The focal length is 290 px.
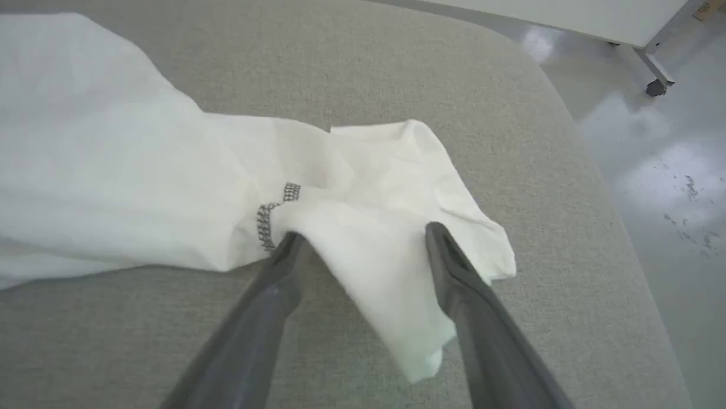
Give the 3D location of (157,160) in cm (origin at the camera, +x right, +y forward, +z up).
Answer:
(-10.2, 14.0, 2.2)

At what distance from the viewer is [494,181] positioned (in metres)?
0.208

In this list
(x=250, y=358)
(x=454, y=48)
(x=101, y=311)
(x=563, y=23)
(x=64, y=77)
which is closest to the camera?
(x=250, y=358)

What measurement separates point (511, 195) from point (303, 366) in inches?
6.82

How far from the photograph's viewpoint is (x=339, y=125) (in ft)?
0.636

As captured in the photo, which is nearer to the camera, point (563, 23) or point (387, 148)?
point (387, 148)

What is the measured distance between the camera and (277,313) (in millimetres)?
73

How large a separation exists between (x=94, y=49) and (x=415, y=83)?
0.717 feet

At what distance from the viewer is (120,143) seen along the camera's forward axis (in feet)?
0.439

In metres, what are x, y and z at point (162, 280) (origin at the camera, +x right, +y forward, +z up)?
(-0.091, 0.127, -0.034)

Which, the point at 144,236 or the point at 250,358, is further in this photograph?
the point at 144,236

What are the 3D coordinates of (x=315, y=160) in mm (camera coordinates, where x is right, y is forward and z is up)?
(-27, 165, 25)

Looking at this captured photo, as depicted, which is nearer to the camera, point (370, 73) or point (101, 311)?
point (101, 311)

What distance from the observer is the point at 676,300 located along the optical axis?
0.600 metres

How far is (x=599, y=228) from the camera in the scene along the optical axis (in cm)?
21.6

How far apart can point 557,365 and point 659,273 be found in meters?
0.732

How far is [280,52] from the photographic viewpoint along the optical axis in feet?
0.719

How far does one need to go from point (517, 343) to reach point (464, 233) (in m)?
0.119

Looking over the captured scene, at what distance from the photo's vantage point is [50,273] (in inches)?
4.64

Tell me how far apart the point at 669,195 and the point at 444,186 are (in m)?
0.948

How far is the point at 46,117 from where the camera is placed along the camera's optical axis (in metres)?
0.129

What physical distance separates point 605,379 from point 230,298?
0.674 feet

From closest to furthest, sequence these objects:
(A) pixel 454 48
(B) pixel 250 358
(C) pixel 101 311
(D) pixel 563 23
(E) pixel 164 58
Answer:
(B) pixel 250 358, (C) pixel 101 311, (E) pixel 164 58, (A) pixel 454 48, (D) pixel 563 23
